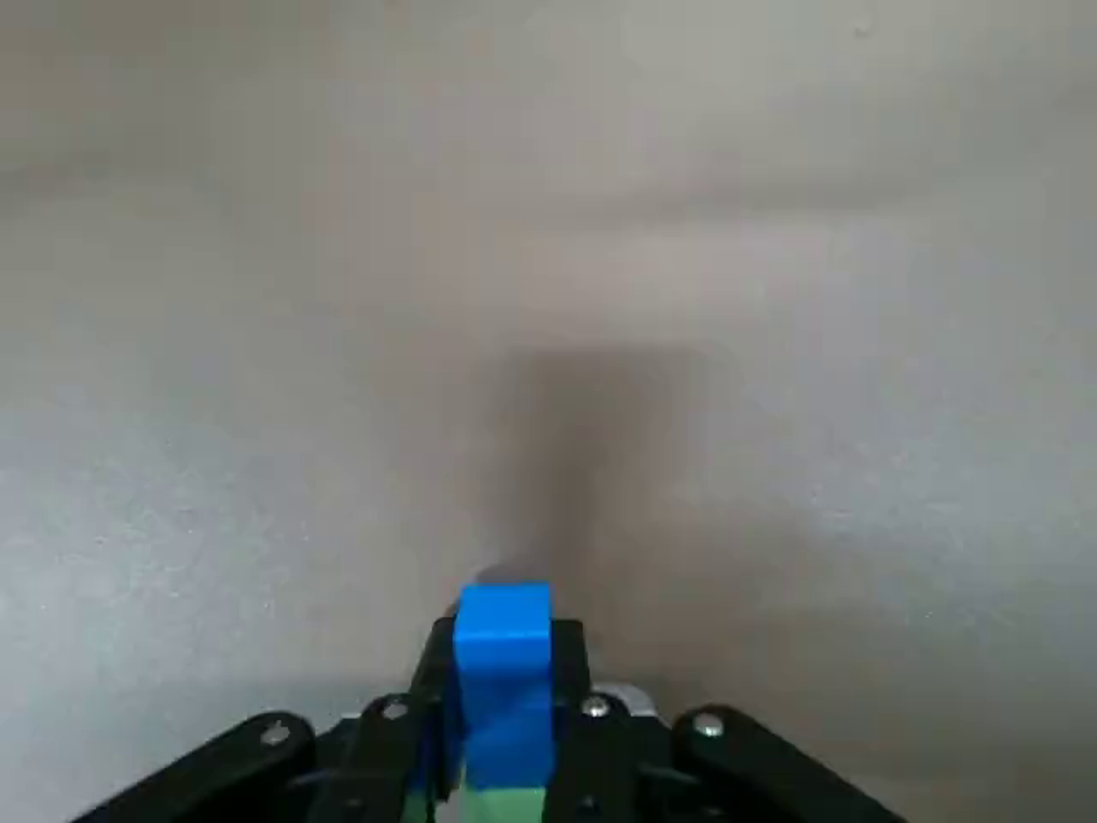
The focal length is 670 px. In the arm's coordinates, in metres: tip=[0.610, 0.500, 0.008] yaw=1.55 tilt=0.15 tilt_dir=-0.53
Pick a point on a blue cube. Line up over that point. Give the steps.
Blue cube: pixel (506, 676)
Where the gripper would land: (514, 646)
Gap right in the picture ≈ 0.003 m
Gap up in the picture ≈ 0.010 m (measured parallel to the ground, though from here the point appears below the landing spot)
Picture right, in the arm's axes = (cos(yaw), sin(yaw)) = (cos(1.55), sin(1.55)) = (0.021, 1.000)
Picture up, in the arm's axes = (-sin(yaw), cos(yaw)) = (-1.000, 0.021)
Move = gap right × picture right + gap up × picture up = 0.003 × (0.021, 1.000) + 0.010 × (-1.000, 0.021) = (-0.010, 0.003) m
Goal = tip + move = (0.610, 0.500) + (-0.010, 0.003) = (0.600, 0.503) m
Length of the move = √((-0.010)² + 0.003²) = 0.010 m
Lined up already (within 0.02 m)? 0.010 < 0.02, so yes
